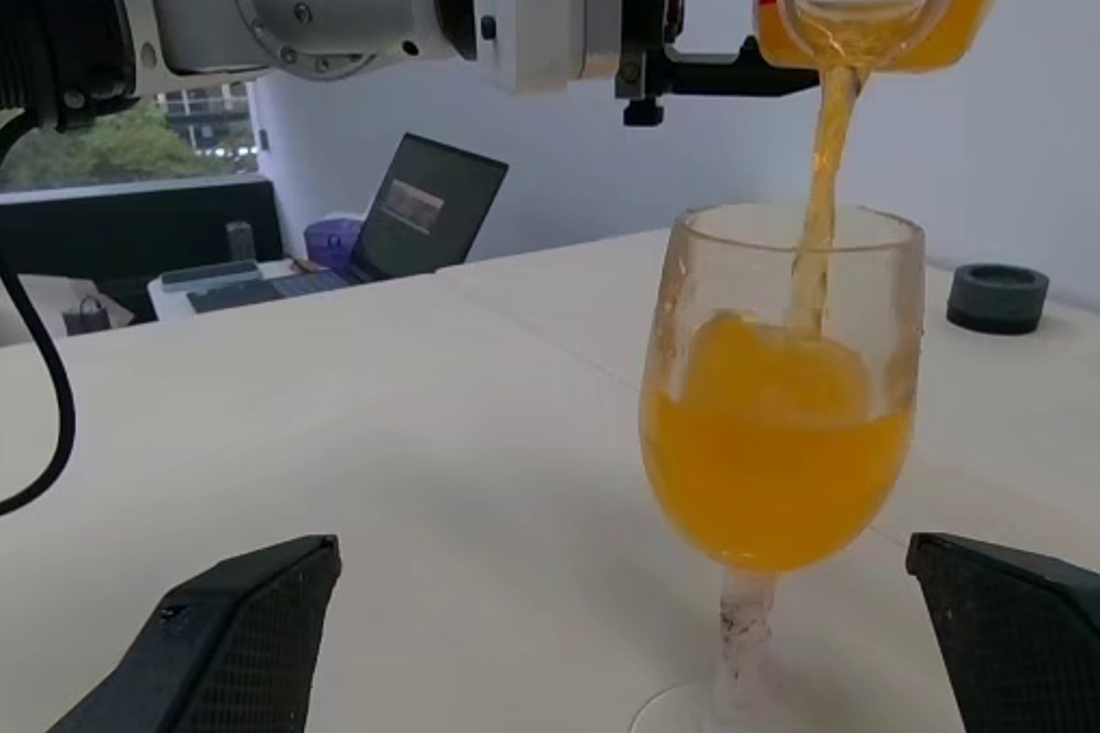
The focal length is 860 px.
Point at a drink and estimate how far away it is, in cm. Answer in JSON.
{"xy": [773, 464], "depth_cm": 20.8}
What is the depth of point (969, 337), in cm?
59.9
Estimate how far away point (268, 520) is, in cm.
40.9
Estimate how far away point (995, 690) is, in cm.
8.6
